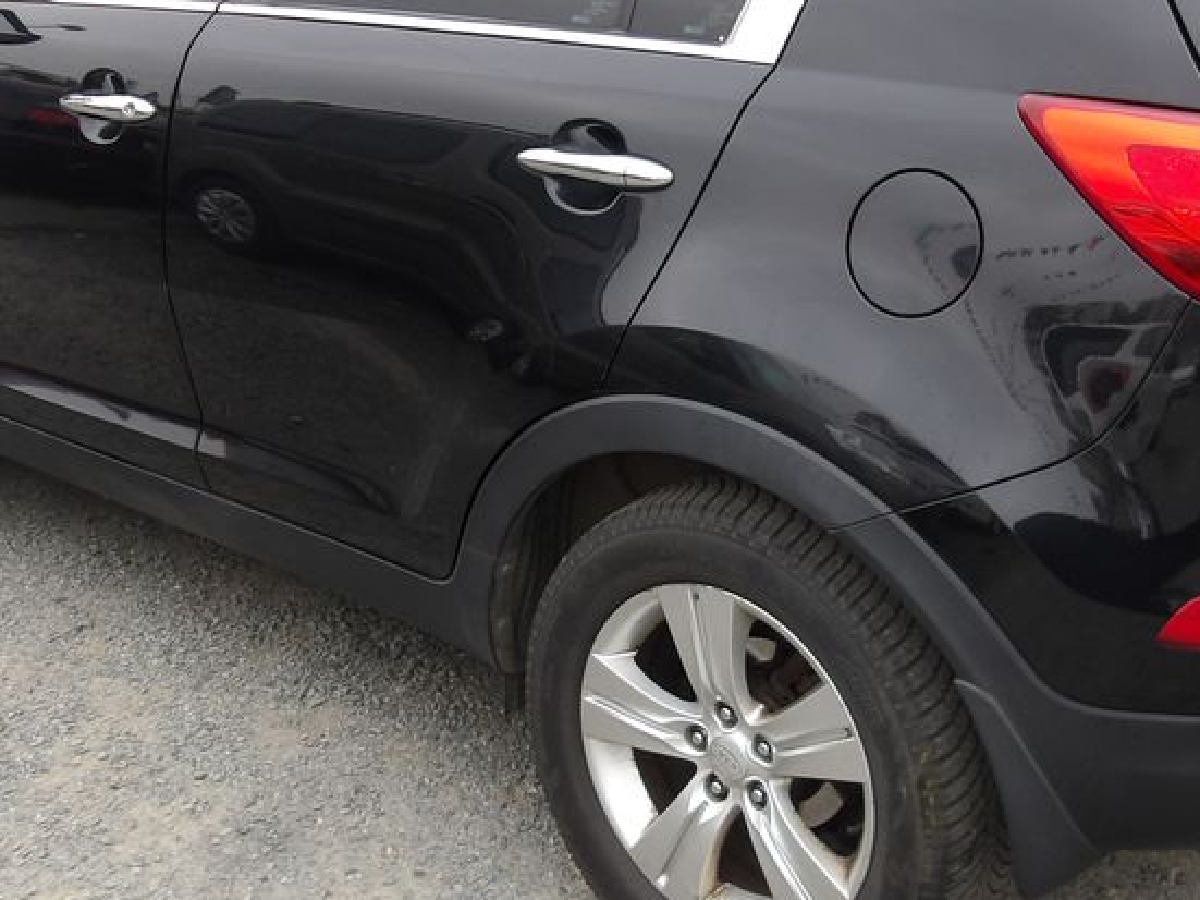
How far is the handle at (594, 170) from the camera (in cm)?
207.5
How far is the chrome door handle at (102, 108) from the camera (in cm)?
267.9
